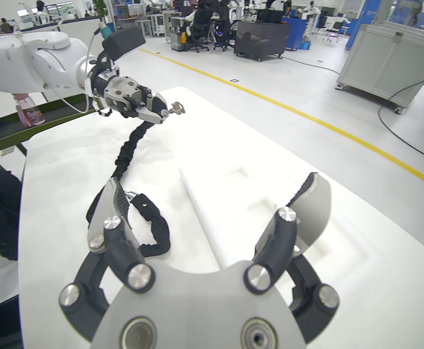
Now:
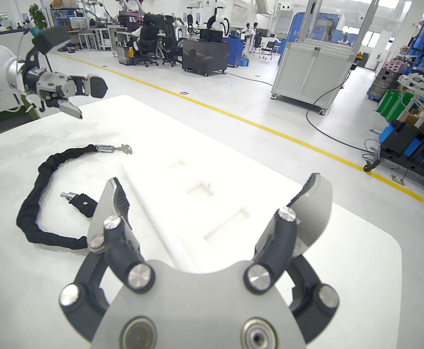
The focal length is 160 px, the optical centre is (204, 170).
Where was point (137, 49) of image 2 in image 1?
[189, 34]
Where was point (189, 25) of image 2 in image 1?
[246, 6]
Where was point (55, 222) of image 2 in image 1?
hidden
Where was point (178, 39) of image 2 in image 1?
[232, 21]
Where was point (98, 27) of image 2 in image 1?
[153, 13]
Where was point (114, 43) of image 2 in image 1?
[167, 29]
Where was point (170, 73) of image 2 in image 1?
[221, 58]
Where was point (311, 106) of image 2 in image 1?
[385, 102]
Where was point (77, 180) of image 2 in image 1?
[139, 179]
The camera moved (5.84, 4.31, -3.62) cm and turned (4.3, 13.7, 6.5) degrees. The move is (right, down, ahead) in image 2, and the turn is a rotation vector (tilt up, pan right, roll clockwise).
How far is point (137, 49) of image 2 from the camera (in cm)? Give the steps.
Same point in image 1: (189, 34)
Lens distortion: too large to triangulate
Depth ≈ 399.4 cm
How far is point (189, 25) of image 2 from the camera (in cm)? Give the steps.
Same point in image 1: (246, 6)
Lens distortion: too large to triangulate
Depth ≈ 353.3 cm
